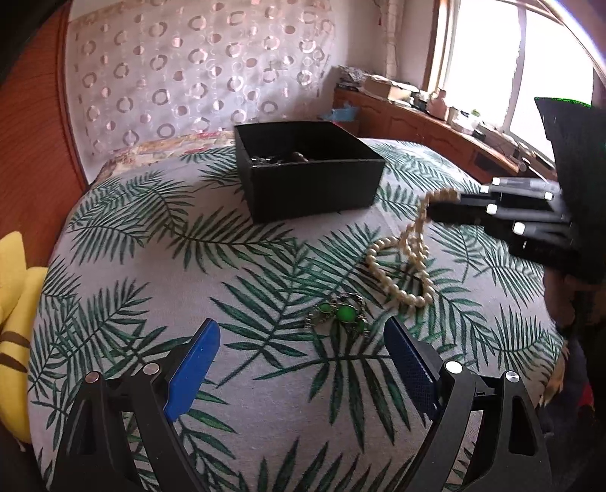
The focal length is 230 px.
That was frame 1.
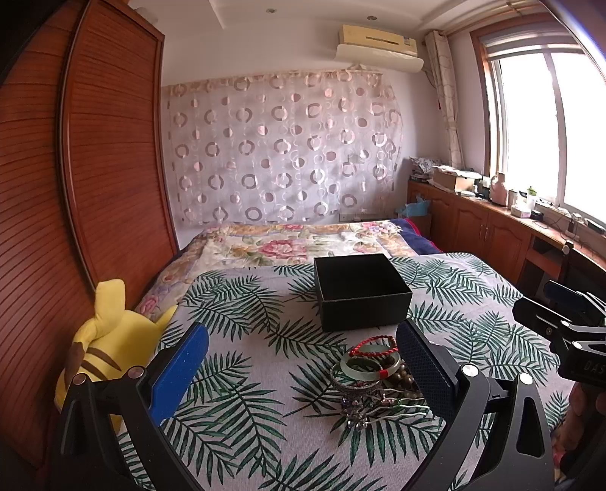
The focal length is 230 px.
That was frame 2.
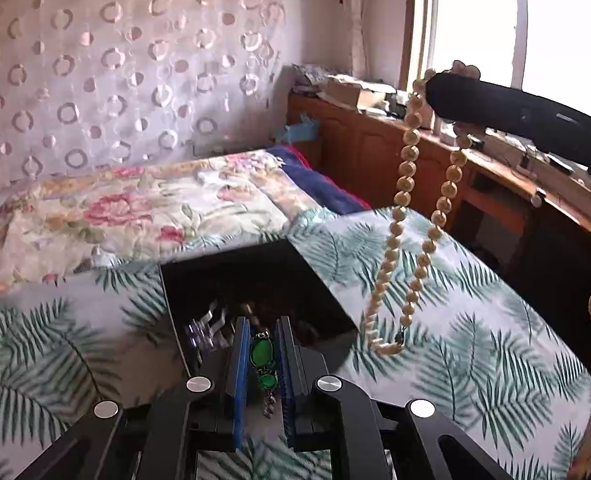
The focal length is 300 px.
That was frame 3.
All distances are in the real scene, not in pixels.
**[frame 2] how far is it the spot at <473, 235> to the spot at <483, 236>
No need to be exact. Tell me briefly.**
111 millimetres

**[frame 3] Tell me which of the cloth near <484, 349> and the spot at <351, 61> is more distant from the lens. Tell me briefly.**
That's the spot at <351, 61>.

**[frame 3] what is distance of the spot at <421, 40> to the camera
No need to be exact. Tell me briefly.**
Maybe 1603 millimetres.

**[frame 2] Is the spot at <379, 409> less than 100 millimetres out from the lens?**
nope

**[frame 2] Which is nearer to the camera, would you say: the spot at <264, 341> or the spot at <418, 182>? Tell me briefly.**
Should be the spot at <264, 341>.

